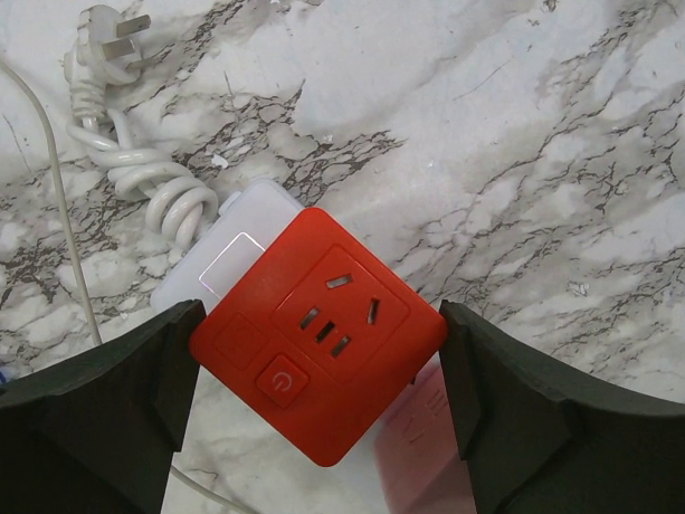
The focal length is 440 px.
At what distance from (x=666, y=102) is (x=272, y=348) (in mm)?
234

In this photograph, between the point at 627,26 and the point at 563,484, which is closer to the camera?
the point at 563,484

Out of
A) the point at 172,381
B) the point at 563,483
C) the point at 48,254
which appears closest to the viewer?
the point at 563,483

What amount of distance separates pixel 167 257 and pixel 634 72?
25.5cm

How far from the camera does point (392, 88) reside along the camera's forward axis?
220 millimetres

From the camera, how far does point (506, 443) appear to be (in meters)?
0.091

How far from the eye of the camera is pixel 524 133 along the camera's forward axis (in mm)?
221

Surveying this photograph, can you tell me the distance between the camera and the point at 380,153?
0.221 meters

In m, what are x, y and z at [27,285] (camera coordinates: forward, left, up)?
(0.219, 0.160, -0.014)

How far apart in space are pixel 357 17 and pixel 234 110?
78mm

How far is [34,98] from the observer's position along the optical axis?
0.205 metres

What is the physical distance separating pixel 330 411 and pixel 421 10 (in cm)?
19.8

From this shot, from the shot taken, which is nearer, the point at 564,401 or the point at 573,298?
the point at 564,401

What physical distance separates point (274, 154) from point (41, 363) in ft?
0.521

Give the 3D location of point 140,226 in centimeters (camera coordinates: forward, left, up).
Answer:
(21.9, 10.2, 1.5)

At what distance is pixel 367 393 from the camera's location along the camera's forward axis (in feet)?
0.422

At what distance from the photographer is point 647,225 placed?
0.730 ft

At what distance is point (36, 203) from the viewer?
0.219 metres

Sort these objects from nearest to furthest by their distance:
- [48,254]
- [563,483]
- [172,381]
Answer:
[563,483] < [172,381] < [48,254]

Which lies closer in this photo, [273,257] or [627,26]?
[273,257]

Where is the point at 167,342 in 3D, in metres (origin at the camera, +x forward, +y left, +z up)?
(0.117, 0.047, -0.023)

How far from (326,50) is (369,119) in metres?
0.040

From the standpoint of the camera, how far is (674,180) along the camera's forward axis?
222 millimetres
